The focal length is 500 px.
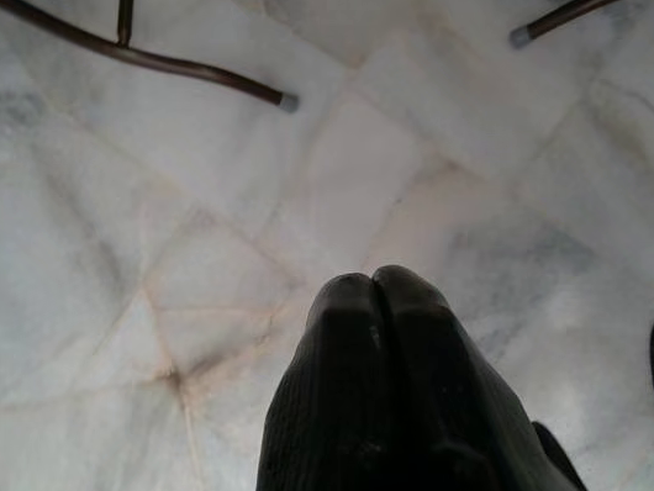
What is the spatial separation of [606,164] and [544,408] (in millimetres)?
330

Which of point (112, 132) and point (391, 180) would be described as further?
point (112, 132)

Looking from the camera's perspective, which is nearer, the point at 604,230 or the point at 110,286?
the point at 604,230

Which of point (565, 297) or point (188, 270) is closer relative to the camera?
point (565, 297)

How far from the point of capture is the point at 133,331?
731mm

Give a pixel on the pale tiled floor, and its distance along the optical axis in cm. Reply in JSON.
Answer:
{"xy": [183, 244], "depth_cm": 73.8}

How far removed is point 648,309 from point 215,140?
2.075ft

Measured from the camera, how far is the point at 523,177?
0.678m

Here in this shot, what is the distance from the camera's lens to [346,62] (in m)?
0.747

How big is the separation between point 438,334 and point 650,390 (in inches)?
27.37

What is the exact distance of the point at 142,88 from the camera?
0.806 meters

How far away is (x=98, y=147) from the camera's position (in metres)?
0.799

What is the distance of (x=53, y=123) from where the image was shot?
82.8cm

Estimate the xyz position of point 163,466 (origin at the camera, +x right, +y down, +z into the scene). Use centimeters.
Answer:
(-22.6, 30.7, 69.6)

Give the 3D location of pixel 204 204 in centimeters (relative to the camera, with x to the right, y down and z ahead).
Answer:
(-17.8, -5.9, 74.2)

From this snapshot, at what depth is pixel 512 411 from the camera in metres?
0.063

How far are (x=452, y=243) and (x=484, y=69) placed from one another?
25.2cm

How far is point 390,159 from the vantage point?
2.327 feet
